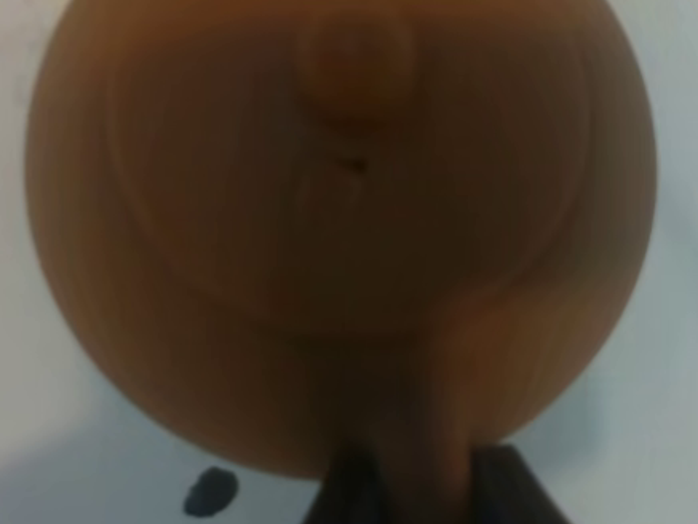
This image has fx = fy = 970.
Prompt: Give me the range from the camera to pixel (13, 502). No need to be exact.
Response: 19 centimetres.

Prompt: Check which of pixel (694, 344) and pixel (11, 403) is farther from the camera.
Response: Pixel (694, 344).

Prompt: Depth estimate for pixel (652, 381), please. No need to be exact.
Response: 29 centimetres.

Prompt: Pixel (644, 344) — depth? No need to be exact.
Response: 28 centimetres.

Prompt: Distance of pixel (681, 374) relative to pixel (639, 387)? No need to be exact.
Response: 2 centimetres.

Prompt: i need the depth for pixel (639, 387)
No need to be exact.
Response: 28 centimetres.

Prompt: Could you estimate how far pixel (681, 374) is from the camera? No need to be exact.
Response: 29 centimetres.

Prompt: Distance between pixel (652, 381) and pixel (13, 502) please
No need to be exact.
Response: 18 centimetres.

